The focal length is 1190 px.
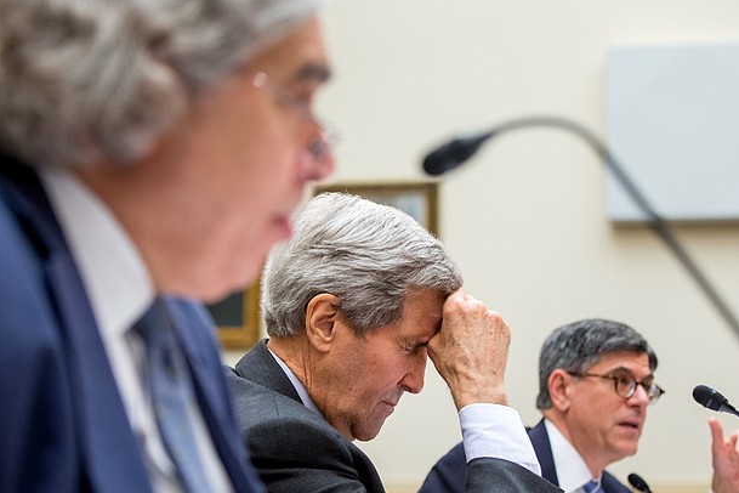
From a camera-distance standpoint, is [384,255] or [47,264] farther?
[384,255]

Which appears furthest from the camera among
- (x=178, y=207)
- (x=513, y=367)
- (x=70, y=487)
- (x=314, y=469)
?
(x=513, y=367)

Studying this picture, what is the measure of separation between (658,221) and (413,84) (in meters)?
4.00

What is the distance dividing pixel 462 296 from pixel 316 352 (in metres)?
0.33

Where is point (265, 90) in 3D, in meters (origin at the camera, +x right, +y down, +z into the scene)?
(-0.12, -0.17, 1.32)

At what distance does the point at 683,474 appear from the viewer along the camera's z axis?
5081mm

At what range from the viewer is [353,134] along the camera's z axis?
5.60 meters

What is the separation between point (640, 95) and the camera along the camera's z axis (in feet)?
17.9

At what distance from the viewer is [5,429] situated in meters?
1.03

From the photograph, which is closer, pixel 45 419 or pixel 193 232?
pixel 45 419

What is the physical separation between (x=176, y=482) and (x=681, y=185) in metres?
4.45

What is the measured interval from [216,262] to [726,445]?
2.33 metres

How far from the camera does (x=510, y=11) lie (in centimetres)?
564

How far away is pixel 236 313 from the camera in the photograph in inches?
217

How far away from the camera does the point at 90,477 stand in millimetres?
1086

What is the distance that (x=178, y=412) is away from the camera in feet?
4.44

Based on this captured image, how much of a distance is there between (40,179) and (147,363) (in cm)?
25

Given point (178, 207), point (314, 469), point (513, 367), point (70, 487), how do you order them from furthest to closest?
point (513, 367) → point (314, 469) → point (178, 207) → point (70, 487)

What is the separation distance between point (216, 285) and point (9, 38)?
0.37 m

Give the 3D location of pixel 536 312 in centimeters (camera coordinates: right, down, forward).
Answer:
(75, 30, 536)

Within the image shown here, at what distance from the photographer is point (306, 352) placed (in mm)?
2430

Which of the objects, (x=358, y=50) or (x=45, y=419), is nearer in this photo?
(x=45, y=419)

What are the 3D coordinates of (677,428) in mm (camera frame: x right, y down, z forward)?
(1311, 773, 5116)
